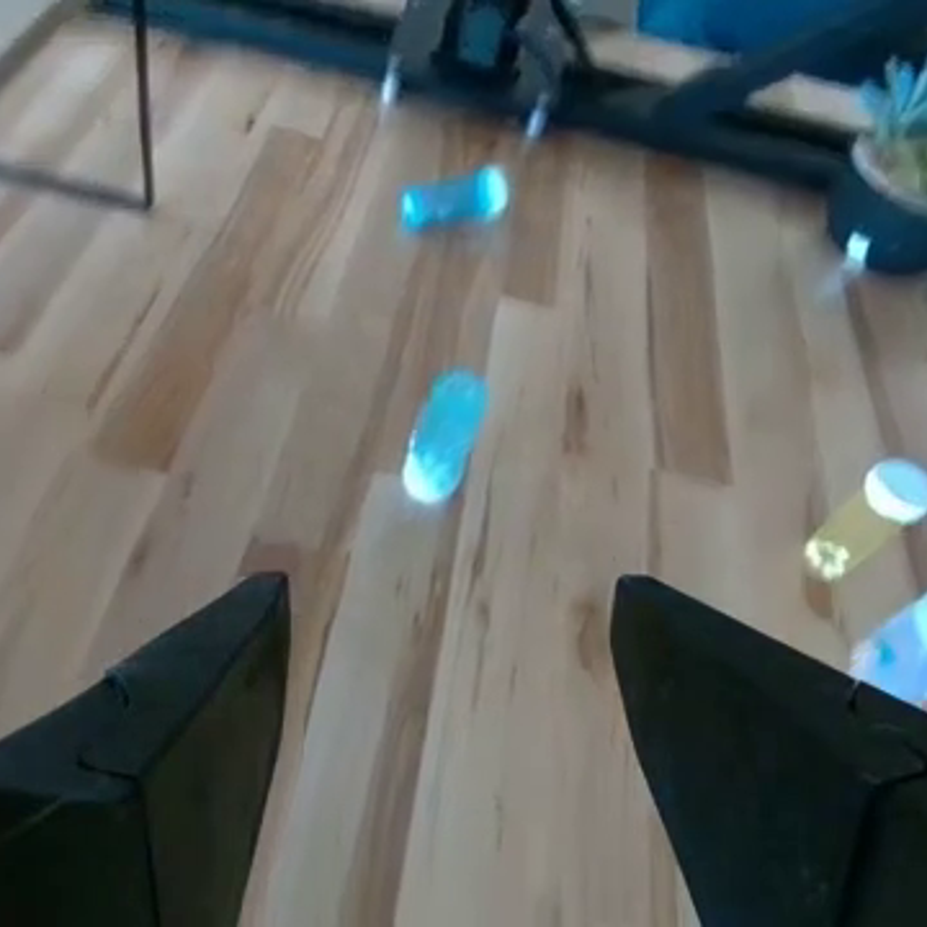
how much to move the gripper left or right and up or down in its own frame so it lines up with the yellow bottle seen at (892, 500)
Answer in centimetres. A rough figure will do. Right 20 cm, then down 7 cm
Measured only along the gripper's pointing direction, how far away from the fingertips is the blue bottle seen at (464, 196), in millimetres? Approximately 432 mm
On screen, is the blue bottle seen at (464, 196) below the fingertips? No
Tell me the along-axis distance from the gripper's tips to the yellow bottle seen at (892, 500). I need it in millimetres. Approximately 224 mm
